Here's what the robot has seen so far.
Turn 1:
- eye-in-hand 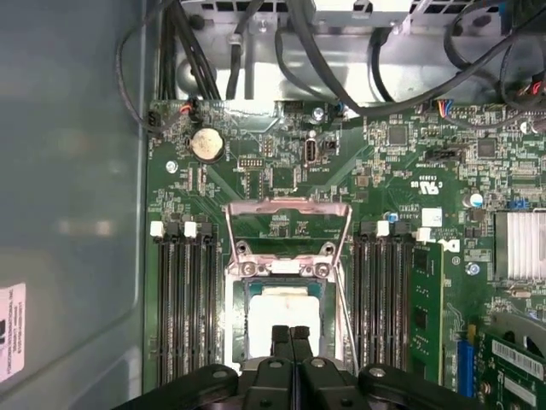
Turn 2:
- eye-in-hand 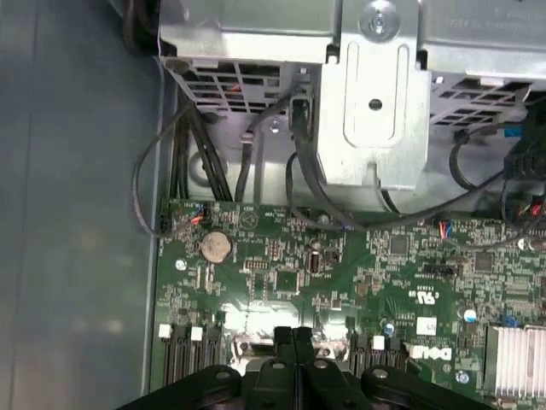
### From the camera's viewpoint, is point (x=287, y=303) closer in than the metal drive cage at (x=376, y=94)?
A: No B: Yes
A: No

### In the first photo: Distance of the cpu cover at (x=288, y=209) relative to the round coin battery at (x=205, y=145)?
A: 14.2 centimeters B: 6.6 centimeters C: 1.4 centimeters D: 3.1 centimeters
B: 6.6 centimeters

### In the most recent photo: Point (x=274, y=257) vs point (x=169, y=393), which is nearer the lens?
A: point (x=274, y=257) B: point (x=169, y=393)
B: point (x=169, y=393)

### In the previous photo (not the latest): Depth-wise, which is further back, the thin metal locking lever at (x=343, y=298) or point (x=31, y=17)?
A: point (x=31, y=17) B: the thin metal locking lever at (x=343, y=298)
B: the thin metal locking lever at (x=343, y=298)

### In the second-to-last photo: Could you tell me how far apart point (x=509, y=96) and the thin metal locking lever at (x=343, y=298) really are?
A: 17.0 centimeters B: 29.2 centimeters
A: 17.0 centimeters

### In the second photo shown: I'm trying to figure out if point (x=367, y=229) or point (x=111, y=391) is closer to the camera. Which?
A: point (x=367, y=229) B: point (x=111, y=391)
B: point (x=111, y=391)

